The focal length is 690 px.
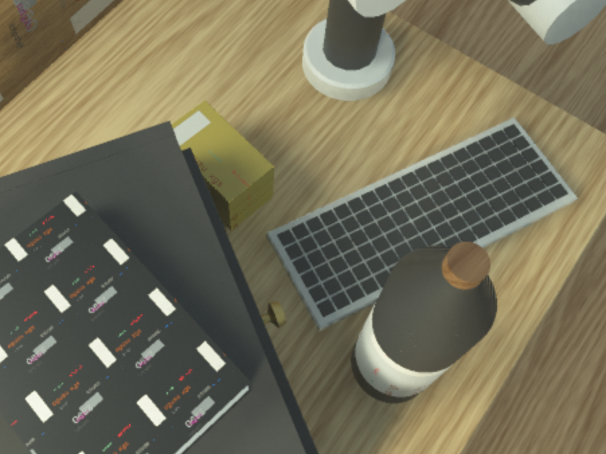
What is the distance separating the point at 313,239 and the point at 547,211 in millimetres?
284

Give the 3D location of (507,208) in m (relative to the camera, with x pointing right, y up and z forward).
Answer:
(0.244, 0.022, 0.840)

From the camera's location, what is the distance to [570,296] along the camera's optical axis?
4.957 ft

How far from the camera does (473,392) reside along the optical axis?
76.2 cm

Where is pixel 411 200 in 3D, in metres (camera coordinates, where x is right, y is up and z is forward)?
(0.130, 0.032, 0.833)

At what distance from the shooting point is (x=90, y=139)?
861 millimetres

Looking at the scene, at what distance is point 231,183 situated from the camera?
2.489 ft

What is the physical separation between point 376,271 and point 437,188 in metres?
0.133

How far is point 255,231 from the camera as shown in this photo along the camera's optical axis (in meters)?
0.823

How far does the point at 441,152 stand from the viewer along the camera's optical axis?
866mm

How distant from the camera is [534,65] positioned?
1.757 m

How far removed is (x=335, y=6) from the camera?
796mm

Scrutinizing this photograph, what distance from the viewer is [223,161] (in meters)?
0.769

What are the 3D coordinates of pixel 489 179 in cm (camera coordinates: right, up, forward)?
(22.7, 5.9, 85.3)
